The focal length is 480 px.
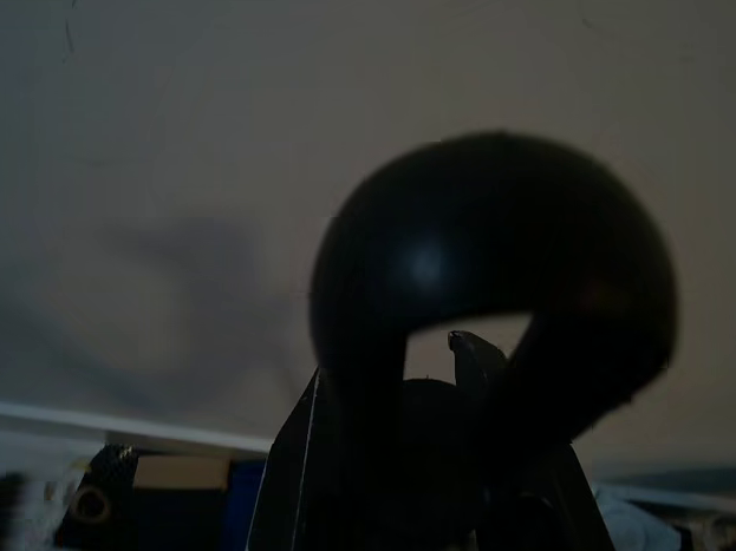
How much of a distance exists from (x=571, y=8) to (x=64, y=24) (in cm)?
19.0

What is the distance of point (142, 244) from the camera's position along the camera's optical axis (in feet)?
0.96

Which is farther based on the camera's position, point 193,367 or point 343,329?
point 193,367

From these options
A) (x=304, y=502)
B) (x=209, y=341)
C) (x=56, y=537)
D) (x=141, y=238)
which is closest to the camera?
(x=304, y=502)

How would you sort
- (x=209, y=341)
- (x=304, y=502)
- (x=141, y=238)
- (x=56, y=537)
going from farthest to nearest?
(x=56, y=537) → (x=209, y=341) → (x=141, y=238) → (x=304, y=502)

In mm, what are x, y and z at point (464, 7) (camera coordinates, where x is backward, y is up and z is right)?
(-168, 95, 34)

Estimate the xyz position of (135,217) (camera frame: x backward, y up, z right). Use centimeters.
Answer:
(-27.2, 3.3, -13.4)

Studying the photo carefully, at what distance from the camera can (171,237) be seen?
11.15 inches

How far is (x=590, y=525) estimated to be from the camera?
0.07 meters

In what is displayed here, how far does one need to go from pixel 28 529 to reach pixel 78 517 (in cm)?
5.4

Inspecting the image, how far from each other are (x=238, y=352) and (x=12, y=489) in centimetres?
44.1

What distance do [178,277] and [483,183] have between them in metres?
0.26

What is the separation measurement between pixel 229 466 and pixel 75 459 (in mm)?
201

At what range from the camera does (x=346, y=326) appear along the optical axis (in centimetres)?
7.1

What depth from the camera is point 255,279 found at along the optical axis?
0.31 m

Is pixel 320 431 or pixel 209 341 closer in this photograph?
pixel 320 431

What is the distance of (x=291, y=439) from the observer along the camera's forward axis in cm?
7.4

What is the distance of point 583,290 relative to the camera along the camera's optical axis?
0.221 feet

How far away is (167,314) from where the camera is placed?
0.36 meters

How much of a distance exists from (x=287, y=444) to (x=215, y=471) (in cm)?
60.2

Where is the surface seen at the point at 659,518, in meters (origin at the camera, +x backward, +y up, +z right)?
(-0.532, -0.269, 0.323)

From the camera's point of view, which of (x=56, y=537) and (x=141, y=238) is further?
(x=56, y=537)

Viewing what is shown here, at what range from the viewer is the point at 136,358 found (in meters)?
0.42
